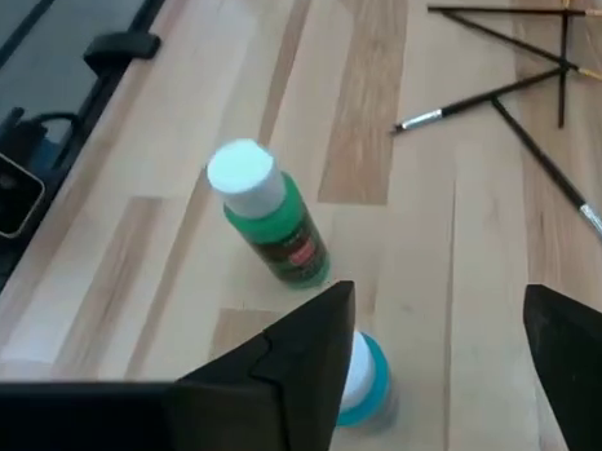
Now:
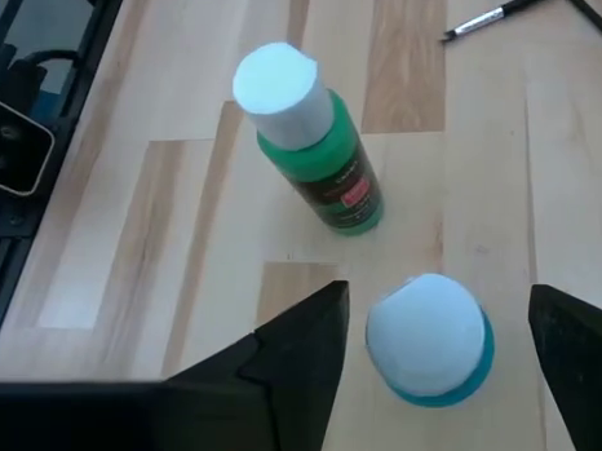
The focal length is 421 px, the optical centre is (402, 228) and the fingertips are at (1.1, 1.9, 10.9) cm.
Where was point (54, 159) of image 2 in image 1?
[41, 207]
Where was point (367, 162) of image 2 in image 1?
[314, 229]
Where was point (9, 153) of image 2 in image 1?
[3, 199]
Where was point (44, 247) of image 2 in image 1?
[18, 285]
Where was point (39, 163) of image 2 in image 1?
[27, 209]
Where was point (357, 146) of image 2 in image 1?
[304, 217]
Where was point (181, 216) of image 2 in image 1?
[151, 264]
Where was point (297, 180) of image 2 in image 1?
[253, 241]
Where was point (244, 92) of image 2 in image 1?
[215, 175]
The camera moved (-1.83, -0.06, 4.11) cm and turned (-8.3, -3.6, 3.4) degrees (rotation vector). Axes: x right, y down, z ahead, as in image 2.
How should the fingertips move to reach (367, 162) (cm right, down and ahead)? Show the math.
In image 1: (314, 229)
Lens distortion: small
Without the rotation = (314, 229) rotated by (8.3, 3.6, -3.4) degrees = (339, 172)
Shift in x = 339 - 367 = -28 px
Pixels from centre = 339 - 402 = -63 px
Depth = (focal length · move right - pixels from centre · move ahead) / shift = (421 · (-1.83) - (-63) · 4.11) / (-28) = (-770.43 - (-258.93)) / (-28) = -511.5 / (-28) = 18.3 cm
Right of the camera = (x - centre x) · depth / focal length = (367 - 402) · 18.3 / 421 = -1.5 cm
Down from the camera = (y - centre y) · depth / focal length = (162 - 228) · 18.3 / 421 = -2.9 cm
Offset = (right, down, depth) - fingertips = (-1.5, -2.9, 18.3) - (1.1, 1.9, 10.9) = (-2.6, -4.8, 7.4) cm
Would the fingertips close on that exact spot? no
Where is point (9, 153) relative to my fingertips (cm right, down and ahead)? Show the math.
In image 1: (3, 199)
Lens distortion: small
Without the rotation = (3, 199) rotated by (8.3, 3.6, -3.4) degrees = (42, 162)
Shift in x = 42 - 9 = 33 px
Pixels from centre = 42 - 402 = -360 px
Depth = (focal length · move right - pixels from centre · move ahead) / shift = (421 · (-1.83) - (-360) · 4.11) / 33 = (-770.43 - (-1479.6)) / 33 = 709.17 / 33 = 21.5 cm
Right of the camera ≈ -20.3 cm
Down from the camera ≈ -3.9 cm
Offset = (right, down, depth) - fingertips = (-20.3, -3.9, 21.5) - (1.1, 1.9, 10.9) = (-21.4, -5.8, 10.6) cm
Would the fingertips close on that exact spot? no
